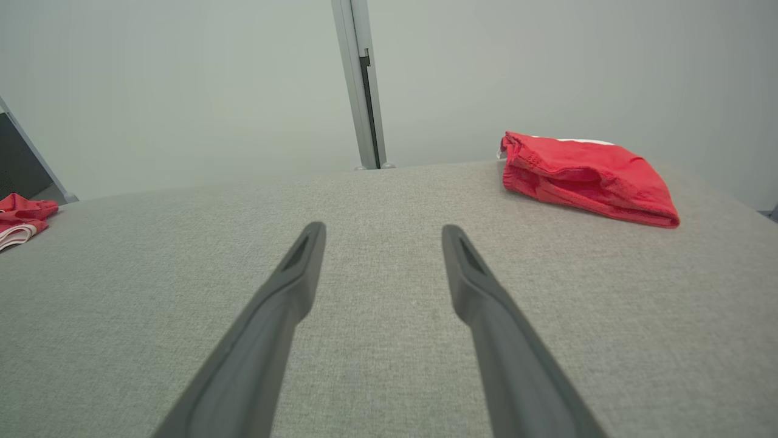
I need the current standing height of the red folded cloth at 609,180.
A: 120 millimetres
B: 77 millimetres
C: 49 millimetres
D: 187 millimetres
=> C
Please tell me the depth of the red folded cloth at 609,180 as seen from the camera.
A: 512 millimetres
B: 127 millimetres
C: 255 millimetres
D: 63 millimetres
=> C
